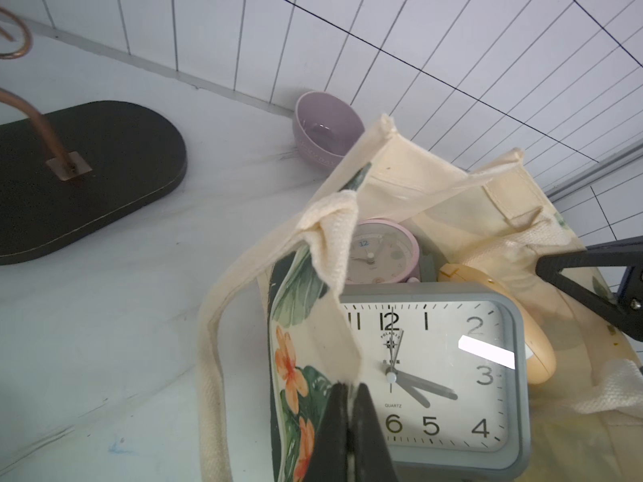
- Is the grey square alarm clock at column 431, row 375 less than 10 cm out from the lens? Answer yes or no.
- no
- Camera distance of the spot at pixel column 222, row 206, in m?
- 0.352 m
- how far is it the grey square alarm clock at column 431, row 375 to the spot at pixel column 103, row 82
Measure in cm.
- 46.1 cm
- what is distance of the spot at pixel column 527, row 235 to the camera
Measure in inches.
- 7.6 in
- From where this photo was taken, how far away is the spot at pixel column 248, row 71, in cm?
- 42.9 cm
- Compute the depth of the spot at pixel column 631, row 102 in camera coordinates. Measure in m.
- 0.465 m
